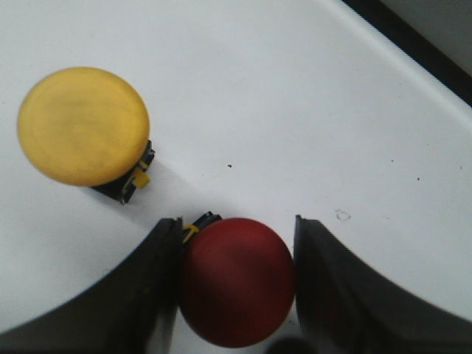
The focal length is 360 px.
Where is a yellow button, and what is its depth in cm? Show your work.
Pixel: (84, 119)
Opposite edges: (83, 67), (83, 185)
Size in the image = 185 - 67 = 118 px
True size ≈ 3.7 cm
Depth = focal length · true size / size in the image = 360 · 3.7 / 118 = 11.3 cm
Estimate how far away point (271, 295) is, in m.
0.111
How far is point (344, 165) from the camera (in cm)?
21.6
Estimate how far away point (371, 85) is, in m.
0.232
